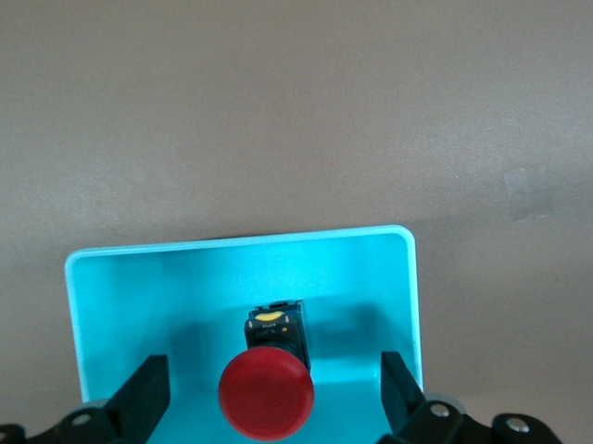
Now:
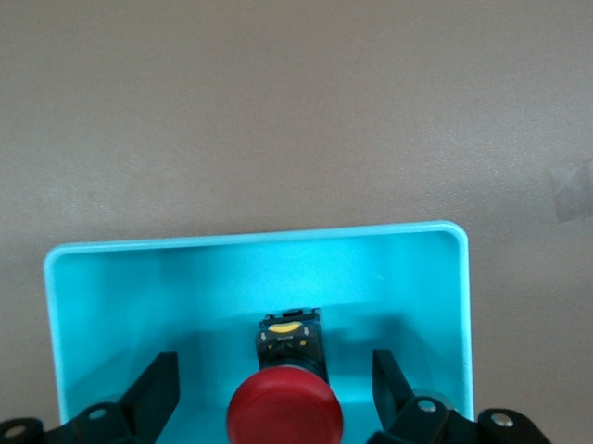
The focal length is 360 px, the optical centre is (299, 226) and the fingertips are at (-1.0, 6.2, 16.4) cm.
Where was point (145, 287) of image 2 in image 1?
[149, 284]
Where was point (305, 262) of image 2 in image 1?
[288, 260]
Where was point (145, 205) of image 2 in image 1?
[147, 212]
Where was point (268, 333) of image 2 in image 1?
[254, 321]
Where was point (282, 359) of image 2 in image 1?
[265, 342]
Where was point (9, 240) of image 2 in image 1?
[27, 244]
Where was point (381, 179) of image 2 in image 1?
[354, 185]
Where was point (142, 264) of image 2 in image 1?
[145, 264]
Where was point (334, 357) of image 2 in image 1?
[316, 342]
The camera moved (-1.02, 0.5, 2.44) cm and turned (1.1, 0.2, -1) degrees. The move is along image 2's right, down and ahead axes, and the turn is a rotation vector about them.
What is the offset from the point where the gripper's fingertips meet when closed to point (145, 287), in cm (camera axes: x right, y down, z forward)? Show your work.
Same point in image 1: (149, 284)
Lens distortion: small
With the camera's turn undone = (149, 284) rotated by (-1.1, -0.2, 1) degrees = (146, 289)
Shift in y = 289 - 287 = 2 px, too small to triangulate
Depth by eye ~ 17.8 cm
Right of the camera = (x - centre x) * depth / focal length = (145 - 299) * 17.8 / 360 = -7.6 cm
Down from the camera = (y - centre y) * depth / focal length = (287 - 226) * 17.8 / 360 = 3.0 cm
Offset = (right, down, depth) - fingertips = (-7.6, 3.0, 17.8) - (-1.0, 6.2, 16.4) = (-6.6, -3.2, 1.4) cm
Between the fingers? no
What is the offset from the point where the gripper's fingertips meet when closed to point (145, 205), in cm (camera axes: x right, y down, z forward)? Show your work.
Same point in image 1: (147, 212)
Lens distortion: small
With the camera's turn undone = (147, 212) rotated by (-1.1, -0.2, 1) degrees = (146, 216)
Shift in y = 216 - 205 = 11 px
Pixels from centre = 216 - 226 = -10 px
Depth = (focal length * move down - pixels from centre * move ahead) / shift = (360 * 0.5 - (-10) * 2.44) / 11 = (180 - (-24.4)) / 11 = 204.4 / 11 = 18.6 cm
Right of the camera = (x - centre x) * depth / focal length = (145 - 299) * 18.6 / 360 = -8.0 cm
Down from the camera = (y - centre y) * depth / focal length = (205 - 226) * 18.6 / 360 = -1.1 cm
Offset = (right, down, depth) - fingertips = (-8.0, -1.1, 18.6) - (-1.0, 6.2, 16.4) = (-7.0, -7.3, 2.2) cm
Between the fingers? no
